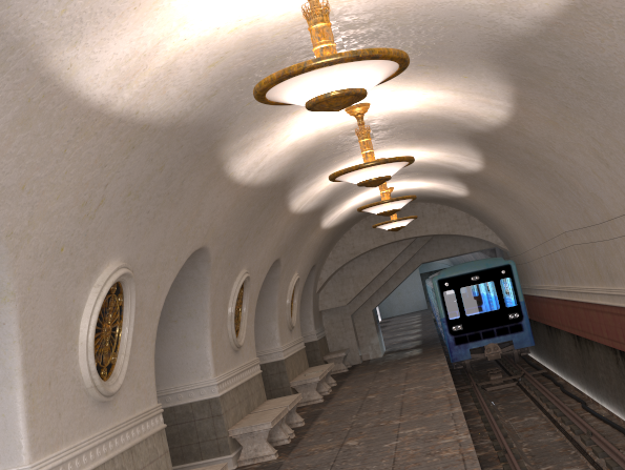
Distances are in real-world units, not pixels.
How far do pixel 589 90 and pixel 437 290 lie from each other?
53.2 feet

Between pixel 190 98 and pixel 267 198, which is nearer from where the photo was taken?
pixel 190 98

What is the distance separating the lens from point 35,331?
682cm

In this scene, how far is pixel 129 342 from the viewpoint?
8807mm

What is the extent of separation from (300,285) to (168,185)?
42.9 feet

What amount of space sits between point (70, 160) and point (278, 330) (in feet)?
41.0

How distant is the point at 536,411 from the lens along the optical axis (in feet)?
62.1

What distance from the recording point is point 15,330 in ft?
21.4

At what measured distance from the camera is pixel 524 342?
23.7 m

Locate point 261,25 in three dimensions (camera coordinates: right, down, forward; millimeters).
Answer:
(-376, -1527, 6753)

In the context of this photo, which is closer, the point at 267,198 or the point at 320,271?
the point at 267,198

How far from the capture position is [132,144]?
7.19 metres

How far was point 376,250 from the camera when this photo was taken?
84.8ft

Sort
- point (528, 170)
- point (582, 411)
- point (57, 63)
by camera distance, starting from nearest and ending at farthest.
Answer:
point (57, 63) → point (528, 170) → point (582, 411)

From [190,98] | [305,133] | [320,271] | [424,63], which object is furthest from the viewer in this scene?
[320,271]

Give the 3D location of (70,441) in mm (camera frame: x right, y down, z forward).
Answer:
(-1919, 1633, 7437)

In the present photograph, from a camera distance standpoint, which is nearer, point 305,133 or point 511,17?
point 511,17

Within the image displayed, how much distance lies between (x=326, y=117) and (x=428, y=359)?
13.4 m

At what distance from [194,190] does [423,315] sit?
1686 inches

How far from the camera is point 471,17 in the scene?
7.22 meters

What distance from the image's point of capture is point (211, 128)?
27.8 ft

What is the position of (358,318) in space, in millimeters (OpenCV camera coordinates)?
(1351, 2424, 27391)

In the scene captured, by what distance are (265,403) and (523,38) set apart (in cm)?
930
